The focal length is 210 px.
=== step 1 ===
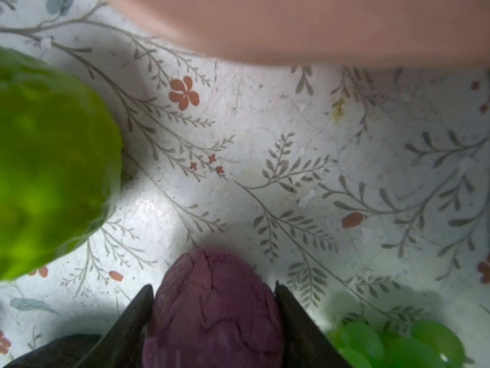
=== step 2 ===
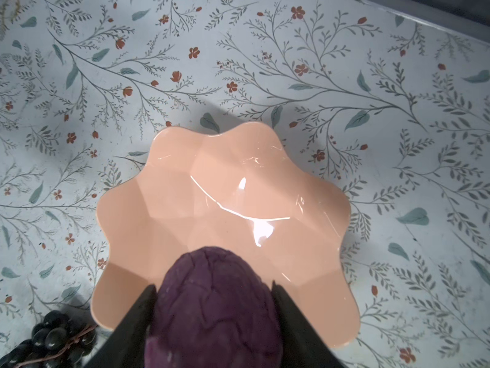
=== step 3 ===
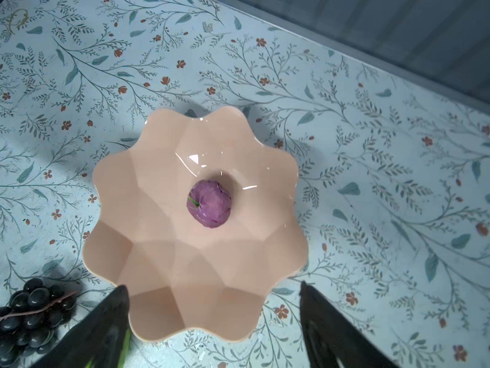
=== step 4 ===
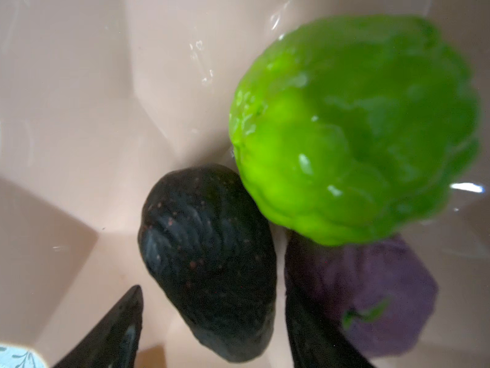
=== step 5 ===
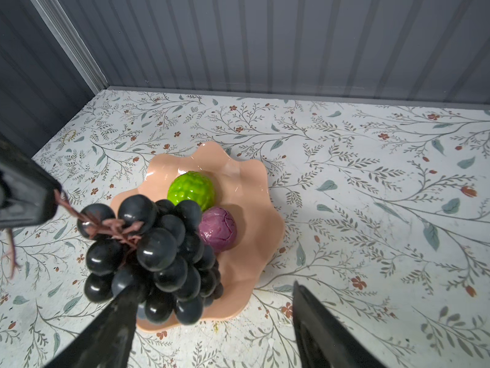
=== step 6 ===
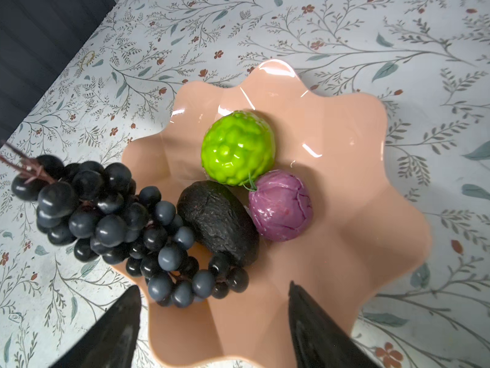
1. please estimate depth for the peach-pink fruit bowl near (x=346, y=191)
187 mm.
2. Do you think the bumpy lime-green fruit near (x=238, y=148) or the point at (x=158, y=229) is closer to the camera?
The point at (x=158, y=229).
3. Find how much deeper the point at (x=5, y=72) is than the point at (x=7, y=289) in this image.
128 mm.
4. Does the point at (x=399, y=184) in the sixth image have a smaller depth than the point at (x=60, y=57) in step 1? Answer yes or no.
No.
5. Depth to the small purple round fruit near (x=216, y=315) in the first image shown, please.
72 mm.
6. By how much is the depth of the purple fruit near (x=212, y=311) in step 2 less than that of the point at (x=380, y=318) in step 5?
182 mm.
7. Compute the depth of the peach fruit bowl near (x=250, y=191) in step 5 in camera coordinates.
315 mm.
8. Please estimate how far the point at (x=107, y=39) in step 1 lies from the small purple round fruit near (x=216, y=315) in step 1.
116 mm.
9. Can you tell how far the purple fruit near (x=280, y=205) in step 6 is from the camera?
167 mm.
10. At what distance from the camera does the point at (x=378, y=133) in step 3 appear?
347 mm.
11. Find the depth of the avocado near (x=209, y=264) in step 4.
73 mm.
